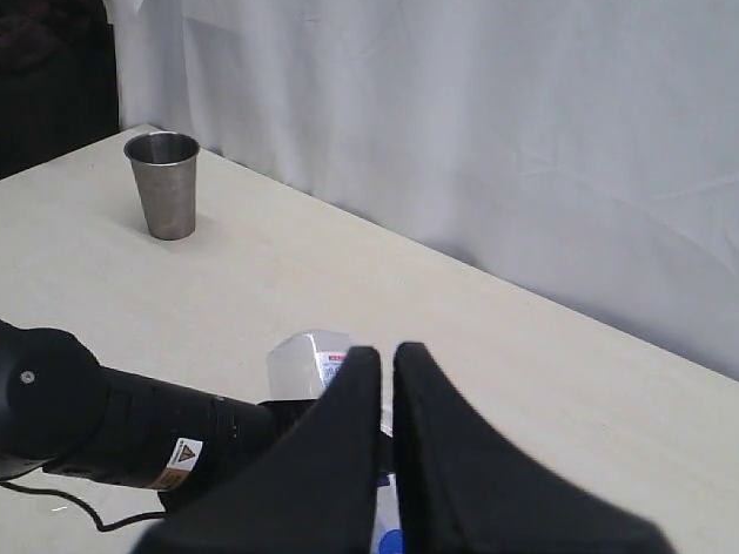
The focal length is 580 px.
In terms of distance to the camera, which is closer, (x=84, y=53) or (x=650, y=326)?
(x=650, y=326)

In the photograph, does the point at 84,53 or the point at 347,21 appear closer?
the point at 347,21

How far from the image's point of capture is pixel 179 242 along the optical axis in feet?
2.55

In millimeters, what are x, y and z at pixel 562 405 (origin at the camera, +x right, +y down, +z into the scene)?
(210, 140, 645)

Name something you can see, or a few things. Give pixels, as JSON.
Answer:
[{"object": "container", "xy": [307, 360]}]

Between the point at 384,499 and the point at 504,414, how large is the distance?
0.27 metres

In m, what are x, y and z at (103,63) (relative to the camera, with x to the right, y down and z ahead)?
(-0.489, -0.393, 1.059)

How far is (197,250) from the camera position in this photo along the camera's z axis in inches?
30.26

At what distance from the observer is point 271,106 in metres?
0.87

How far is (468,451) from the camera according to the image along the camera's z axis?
2.99 inches

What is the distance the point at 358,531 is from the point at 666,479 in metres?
0.63

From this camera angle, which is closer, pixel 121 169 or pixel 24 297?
pixel 24 297

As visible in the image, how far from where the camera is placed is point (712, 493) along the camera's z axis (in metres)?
0.58

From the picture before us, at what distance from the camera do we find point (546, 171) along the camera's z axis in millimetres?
708

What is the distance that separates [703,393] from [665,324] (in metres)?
0.09

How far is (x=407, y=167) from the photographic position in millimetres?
803

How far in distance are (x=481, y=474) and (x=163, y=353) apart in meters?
0.61

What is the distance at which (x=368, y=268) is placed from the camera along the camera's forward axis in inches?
31.00
